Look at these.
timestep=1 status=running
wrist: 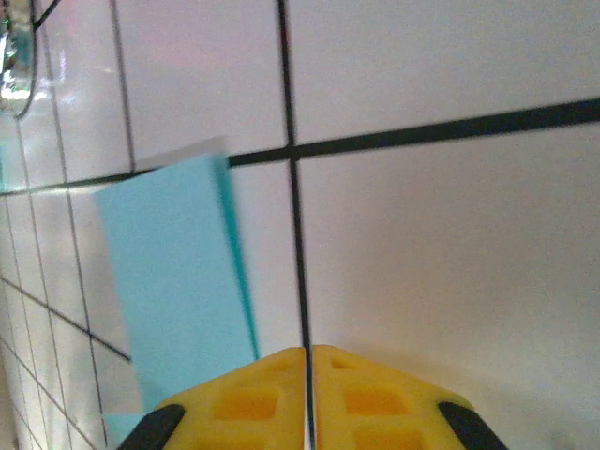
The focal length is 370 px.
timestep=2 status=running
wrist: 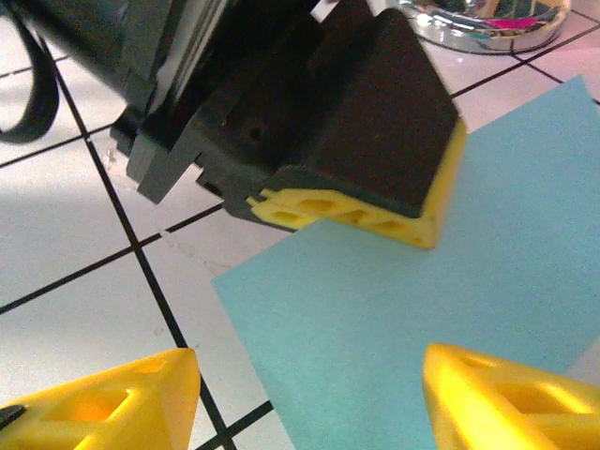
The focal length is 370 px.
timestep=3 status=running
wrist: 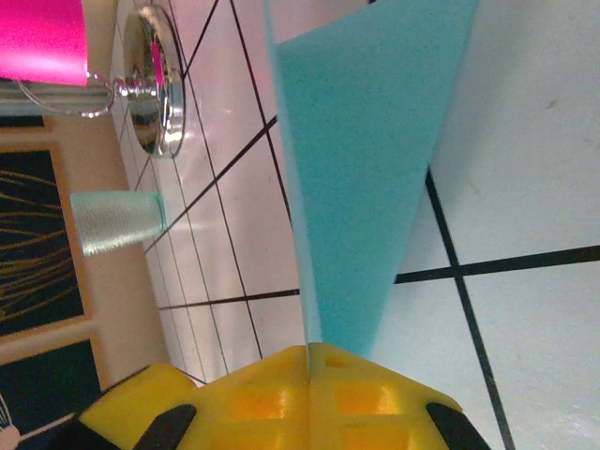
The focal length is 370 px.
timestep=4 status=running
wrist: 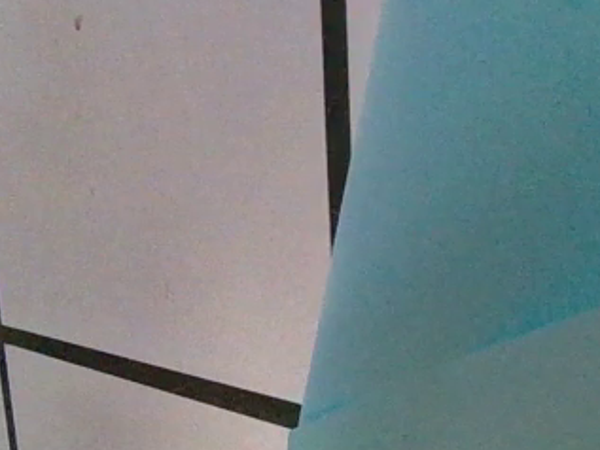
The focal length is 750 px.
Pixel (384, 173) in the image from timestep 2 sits 0.087 m from the camera.
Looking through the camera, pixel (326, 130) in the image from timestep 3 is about 0.172 m away.
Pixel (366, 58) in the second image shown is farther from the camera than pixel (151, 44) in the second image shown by 0.027 m.
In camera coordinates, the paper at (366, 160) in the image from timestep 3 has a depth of 0.156 m.
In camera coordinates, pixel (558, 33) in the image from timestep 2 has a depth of 0.292 m.
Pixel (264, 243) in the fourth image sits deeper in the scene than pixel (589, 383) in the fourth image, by 0.032 m.
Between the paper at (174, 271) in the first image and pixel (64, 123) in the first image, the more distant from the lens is pixel (64, 123) in the first image.
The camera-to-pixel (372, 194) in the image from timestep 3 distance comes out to 0.156 m.
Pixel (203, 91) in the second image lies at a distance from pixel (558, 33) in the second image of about 0.333 m.
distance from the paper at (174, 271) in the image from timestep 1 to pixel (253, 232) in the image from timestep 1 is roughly 0.057 m
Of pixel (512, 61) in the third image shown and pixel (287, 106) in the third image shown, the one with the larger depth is pixel (287, 106) in the third image shown.
